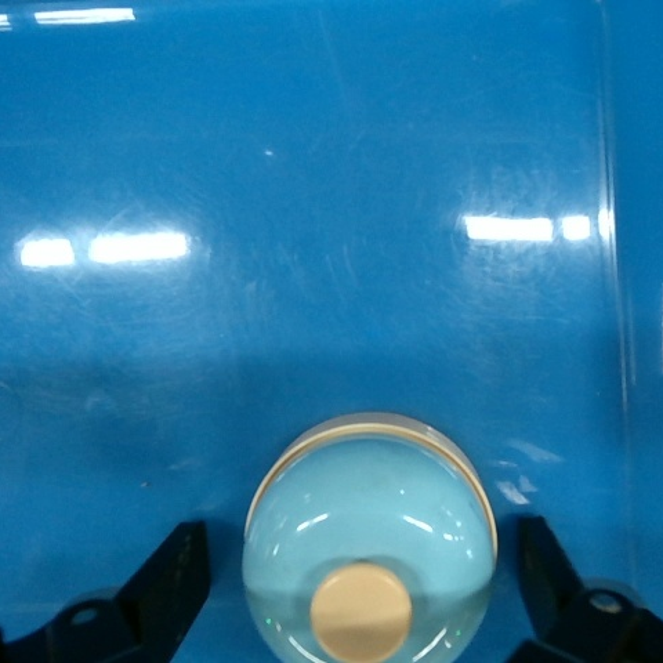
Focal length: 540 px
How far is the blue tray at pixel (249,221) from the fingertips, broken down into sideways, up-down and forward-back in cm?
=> Left 2.9 cm / up 9.1 cm / back 1.1 cm.
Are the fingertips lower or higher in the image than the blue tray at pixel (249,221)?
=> Lower.
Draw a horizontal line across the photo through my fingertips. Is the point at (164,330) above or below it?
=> Above.
